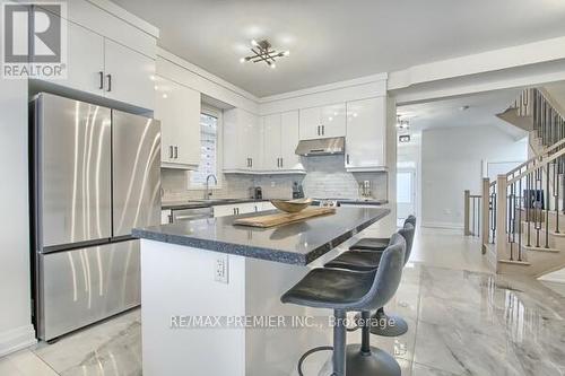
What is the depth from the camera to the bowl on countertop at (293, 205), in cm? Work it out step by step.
Opposite edges: (270, 201), (310, 201)
Real size across the view ≈ 27.7 cm
Apparent size = 310 − 270 = 40 px
Focal length ≈ 290 px
Depth = focal length × real size / apparent size = 290 × 27.7 / 40 = 200.8 cm
